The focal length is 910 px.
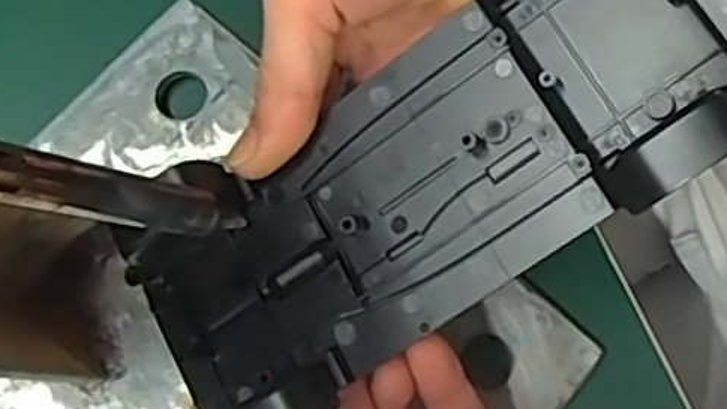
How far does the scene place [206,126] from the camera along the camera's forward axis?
1.068 ft

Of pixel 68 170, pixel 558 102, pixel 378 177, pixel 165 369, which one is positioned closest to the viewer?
pixel 68 170

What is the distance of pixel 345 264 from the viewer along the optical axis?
9.81 inches

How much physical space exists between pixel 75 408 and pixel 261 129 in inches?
4.81

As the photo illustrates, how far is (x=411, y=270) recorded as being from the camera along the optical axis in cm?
24.0

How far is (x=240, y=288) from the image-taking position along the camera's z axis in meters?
0.264

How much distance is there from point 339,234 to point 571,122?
0.071 meters

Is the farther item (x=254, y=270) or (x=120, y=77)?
(x=120, y=77)

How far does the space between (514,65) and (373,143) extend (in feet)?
0.145

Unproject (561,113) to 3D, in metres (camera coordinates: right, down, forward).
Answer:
(0.049, -0.023, 0.223)

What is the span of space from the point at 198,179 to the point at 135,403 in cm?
9.1

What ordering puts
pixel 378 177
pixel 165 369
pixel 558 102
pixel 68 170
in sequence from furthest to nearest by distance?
pixel 165 369 → pixel 378 177 → pixel 558 102 → pixel 68 170

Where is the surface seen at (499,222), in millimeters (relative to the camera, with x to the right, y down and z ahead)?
(35, 4, 230)

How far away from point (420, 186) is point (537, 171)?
3.2cm

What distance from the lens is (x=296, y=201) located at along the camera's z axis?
0.257 m

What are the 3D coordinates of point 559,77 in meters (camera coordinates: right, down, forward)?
(0.049, -0.032, 0.221)

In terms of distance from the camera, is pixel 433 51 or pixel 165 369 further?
pixel 165 369

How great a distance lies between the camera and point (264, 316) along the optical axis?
10.20 inches

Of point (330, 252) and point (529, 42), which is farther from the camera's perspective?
point (330, 252)

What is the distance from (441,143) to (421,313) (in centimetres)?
4.5

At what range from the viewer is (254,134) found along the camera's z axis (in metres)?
0.251

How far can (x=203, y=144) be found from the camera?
32.4cm

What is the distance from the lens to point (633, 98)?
21.2 cm
